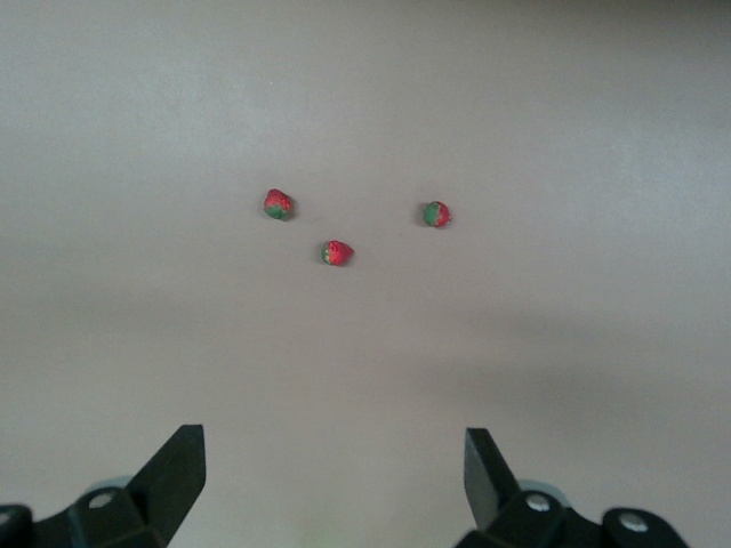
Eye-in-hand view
Report the point-to-point distance between pixel (x=675, y=321) and pixel (x=617, y=493). Give it in millimetres. Tell me briefly.

It's about 265 mm.

How far back from the lens is pixel (x=147, y=508)? Give it in millimetres. Tell me briefly.

The depth is 113 mm.

How far off is pixel (x=617, y=493) from whoever took this picture? Give it in millimetres. Tell me briefly.

It's about 635 mm away.

Could you estimate how far pixel (x=624, y=400) is from the camera? Give it in millimetres. Tell me briefly.

607 mm.

distance camera pixel (x=211, y=114)
Give it in millimetres. Tell me briefly.

550 mm.

Estimate, in the real 3D scene, the distance from pixel (x=147, y=508) to pixel (x=388, y=236). Give it in millimetres. Tell me briefly.

Approximately 481 mm.

